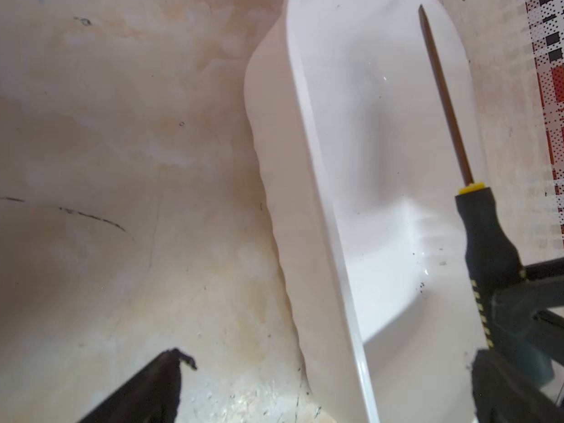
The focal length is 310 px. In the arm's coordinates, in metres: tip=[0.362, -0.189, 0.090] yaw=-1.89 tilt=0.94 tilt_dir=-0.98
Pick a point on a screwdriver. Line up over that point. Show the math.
Screwdriver: pixel (484, 245)
Going straight down, the gripper lands at: (225, 331)
Gap right in the image ≈ 0.091 m
Gap up in the image ≈ 0.038 m
Image right, in the arm's axes = (cos(yaw), sin(yaw)) = (cos(-1.89), sin(-1.89)) = (-0.314, -0.949)
Image up, in the arm's axes = (-sin(yaw), cos(yaw)) = (0.949, -0.314)
Move = gap right × image right + gap up × image up = 0.091 × (-0.314, -0.949) + 0.038 × (0.949, -0.314) = (0.007, -0.098) m
New position = tip + move = (0.362, -0.189) + (0.007, -0.098) = (0.369, -0.287) m
Distance to move = √(0.007² + (-0.098)²) = 0.098 m
Already lined up (within 0.02 m)? 0.098 ≥ 0.02, so no
